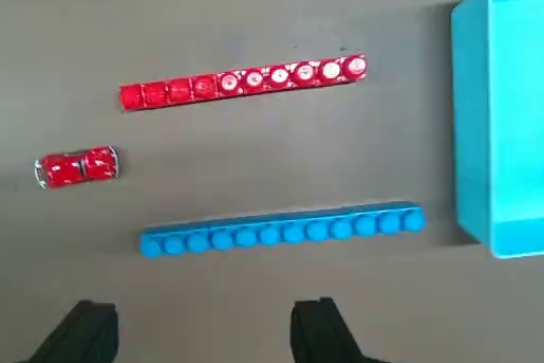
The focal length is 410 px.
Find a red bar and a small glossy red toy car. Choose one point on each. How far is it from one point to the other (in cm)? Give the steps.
Red bar: pixel (348, 69), depth: about 49.7 cm
Small glossy red toy car: pixel (61, 169), depth: about 54.4 cm
Gap across the image: about 38.8 cm
Depth gap = 54.4 - 49.7 = 4.7 cm
Distance = sqrt(gap across the image^2 + depth gap^2) = sqrt(38.8^2 + 4.7^2) = 39.1 cm
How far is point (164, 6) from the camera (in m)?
0.537
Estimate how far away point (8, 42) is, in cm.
55.1
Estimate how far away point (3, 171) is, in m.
0.584
